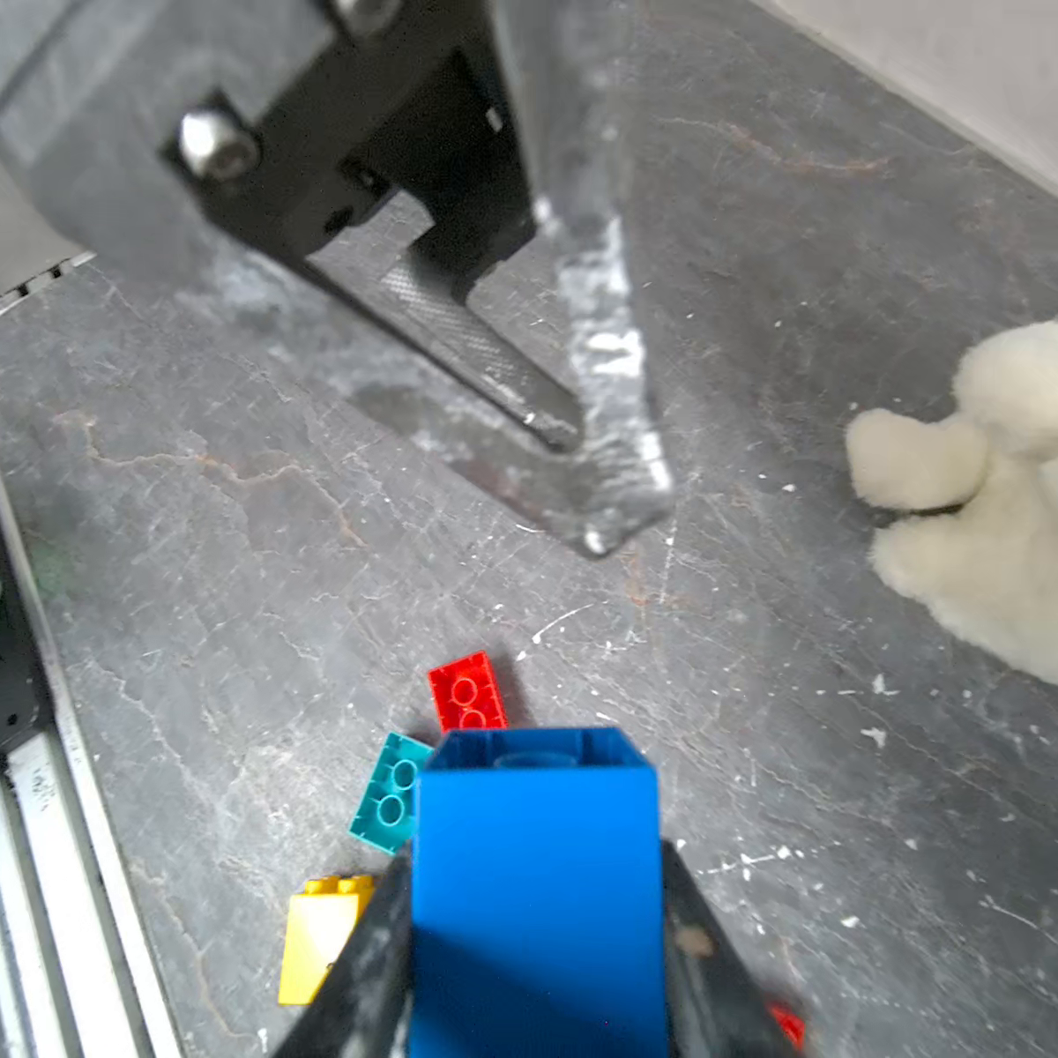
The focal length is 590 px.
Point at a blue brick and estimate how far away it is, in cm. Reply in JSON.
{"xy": [540, 964], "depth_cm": 7.4}
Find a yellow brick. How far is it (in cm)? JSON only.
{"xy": [328, 905], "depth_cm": 26.1}
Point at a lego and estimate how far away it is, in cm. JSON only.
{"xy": [381, 824], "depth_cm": 28.4}
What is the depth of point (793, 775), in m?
0.295
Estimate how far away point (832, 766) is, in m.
0.295
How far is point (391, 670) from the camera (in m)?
0.333
